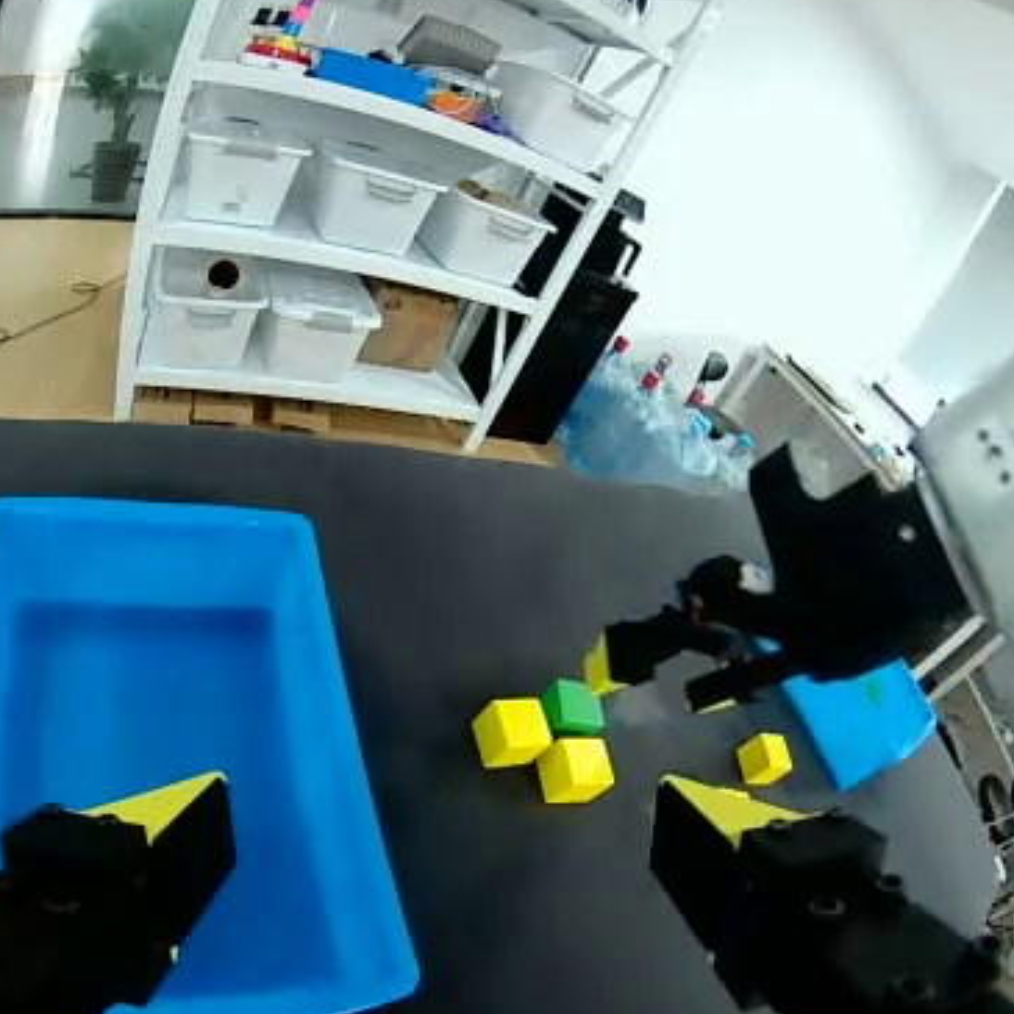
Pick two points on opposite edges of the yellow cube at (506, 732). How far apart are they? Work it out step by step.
Physical size ≈ 3.9 cm
Edges: (477, 737), (546, 727)
Size in pixels = √((546 − 477)² + (737 − 727)²) = 70 px
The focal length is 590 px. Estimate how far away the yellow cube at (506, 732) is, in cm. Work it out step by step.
Depth = focal length × physical size / size in pixels = 590 × 3.9 / 70 = 32.9 cm
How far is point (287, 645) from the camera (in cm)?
29.3
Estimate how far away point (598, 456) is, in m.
1.97
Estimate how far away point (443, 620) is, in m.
0.39
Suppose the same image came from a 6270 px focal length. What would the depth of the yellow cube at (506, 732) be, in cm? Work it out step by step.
Depth = focal length × physical size / size in pixels = 6270 × 3.9 / 70 = 349.3 cm
